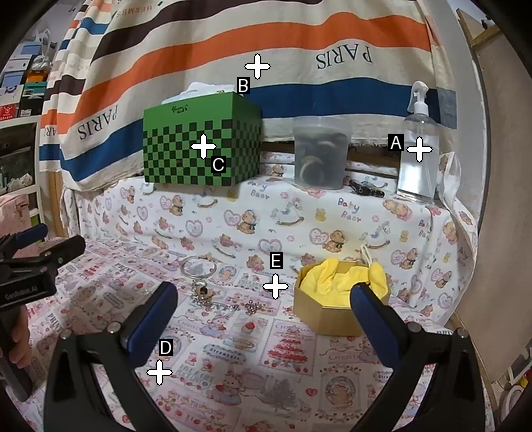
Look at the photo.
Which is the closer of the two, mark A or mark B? Mark A.
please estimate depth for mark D 0.135 m.
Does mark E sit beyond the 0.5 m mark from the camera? No.
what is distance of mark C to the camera 0.262 m.
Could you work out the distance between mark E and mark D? 0.202 m.
